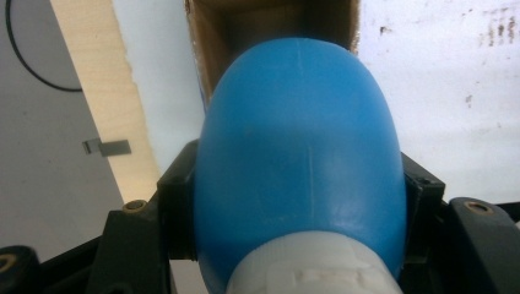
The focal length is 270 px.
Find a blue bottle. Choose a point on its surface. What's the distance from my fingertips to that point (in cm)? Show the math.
Where the fingertips would meet: at (282, 164), depth ≈ 11.4 cm
Blue bottle: at (298, 172), depth ≈ 6.6 cm
Ahead = object depth - fingertip depth = 6.6 - 11.4 = -4.8 cm
Right of the fingertips ≈ 0.0 cm
Down from the fingertips ≈ -0.1 cm
Distance = √(ahead² + right² + down²) = √((-4.8)² + 0.0² + (-0.1)²) = 4.8 cm
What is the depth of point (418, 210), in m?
0.076
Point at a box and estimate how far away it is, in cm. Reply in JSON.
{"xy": [232, 23], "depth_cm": 30.3}
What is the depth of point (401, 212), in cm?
7.4
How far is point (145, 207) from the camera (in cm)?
7.2
